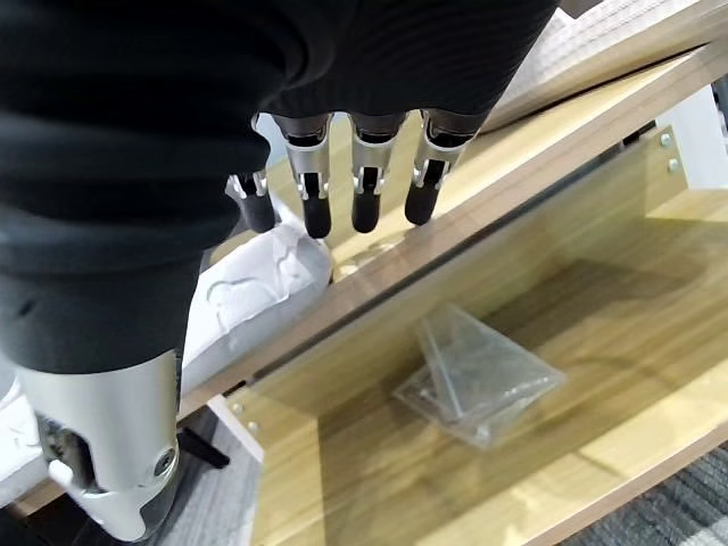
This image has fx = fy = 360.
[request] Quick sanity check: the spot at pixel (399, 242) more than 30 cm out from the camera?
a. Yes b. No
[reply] b
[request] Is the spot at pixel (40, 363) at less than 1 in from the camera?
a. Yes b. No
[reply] b
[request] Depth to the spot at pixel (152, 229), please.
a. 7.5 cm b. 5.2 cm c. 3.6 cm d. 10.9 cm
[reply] b
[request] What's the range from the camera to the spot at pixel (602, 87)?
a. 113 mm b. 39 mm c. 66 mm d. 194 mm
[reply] d
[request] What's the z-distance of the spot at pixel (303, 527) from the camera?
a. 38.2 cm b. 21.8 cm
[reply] a
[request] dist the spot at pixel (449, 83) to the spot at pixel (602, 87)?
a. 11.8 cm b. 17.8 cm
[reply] b
